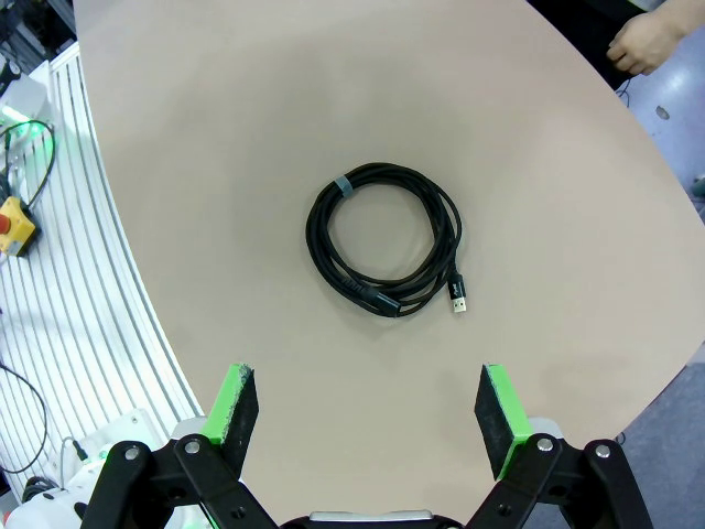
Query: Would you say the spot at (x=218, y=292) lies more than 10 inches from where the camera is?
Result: Yes
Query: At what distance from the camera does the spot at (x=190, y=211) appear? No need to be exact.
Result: 15 inches
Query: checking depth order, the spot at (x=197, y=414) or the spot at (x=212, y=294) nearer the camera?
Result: The spot at (x=212, y=294)
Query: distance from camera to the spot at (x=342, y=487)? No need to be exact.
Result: 13 inches
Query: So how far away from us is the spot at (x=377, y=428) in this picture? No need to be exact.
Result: 13 inches
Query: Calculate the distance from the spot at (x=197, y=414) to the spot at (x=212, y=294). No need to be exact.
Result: 9 inches
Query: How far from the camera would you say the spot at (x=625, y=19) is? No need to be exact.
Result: 17 inches
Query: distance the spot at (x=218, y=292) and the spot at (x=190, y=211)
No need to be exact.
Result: 4 inches
